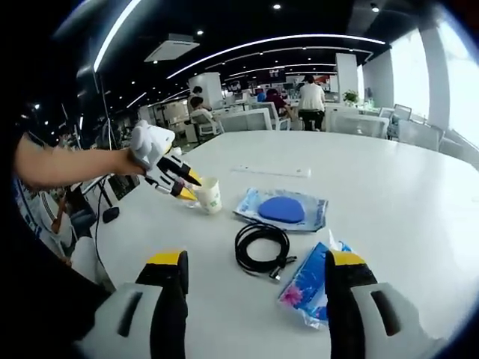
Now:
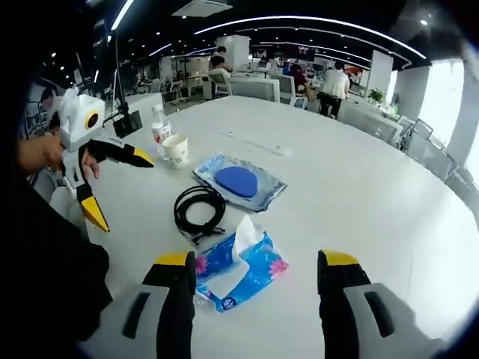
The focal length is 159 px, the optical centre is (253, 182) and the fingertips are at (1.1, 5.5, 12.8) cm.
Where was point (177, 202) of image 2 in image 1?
[236, 246]
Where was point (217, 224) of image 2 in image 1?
[287, 254]
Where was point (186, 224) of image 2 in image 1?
[255, 263]
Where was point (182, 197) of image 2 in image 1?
[238, 240]
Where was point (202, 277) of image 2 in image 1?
[305, 303]
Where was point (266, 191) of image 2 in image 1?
[312, 210]
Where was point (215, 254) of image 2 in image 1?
[305, 281]
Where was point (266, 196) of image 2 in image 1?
[316, 214]
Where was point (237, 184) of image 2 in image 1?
[284, 212]
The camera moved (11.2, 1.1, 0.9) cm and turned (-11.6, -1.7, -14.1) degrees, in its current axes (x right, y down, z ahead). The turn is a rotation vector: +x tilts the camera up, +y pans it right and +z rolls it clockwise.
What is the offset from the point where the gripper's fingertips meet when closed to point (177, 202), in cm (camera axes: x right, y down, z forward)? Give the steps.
Match in image 1: (236, 246)
Lens distortion: too large to triangulate
Estimated depth ≈ 29.9 cm
Right of the camera ≈ -15.5 cm
Down from the camera ≈ 4.1 cm
Offset = (right, down, depth) − fingertips = (-15.5, 4.1, 29.9) − (1.1, 5.5, 12.8) = (-16.6, -1.4, 17.1) cm
If I closed now, would that point be between the fingertips? no
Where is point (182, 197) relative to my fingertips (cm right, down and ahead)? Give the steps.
Match in image 1: (238, 240)
Lens distortion: too large to triangulate
Estimated depth ≈ 31.3 cm
Right of the camera ≈ -15.0 cm
Down from the camera ≈ 3.1 cm
Offset = (right, down, depth) − fingertips = (-15.0, 3.1, 31.3) − (1.1, 5.5, 12.8) = (-16.1, -2.4, 18.5) cm
If I closed now, would that point be between the fingertips? no
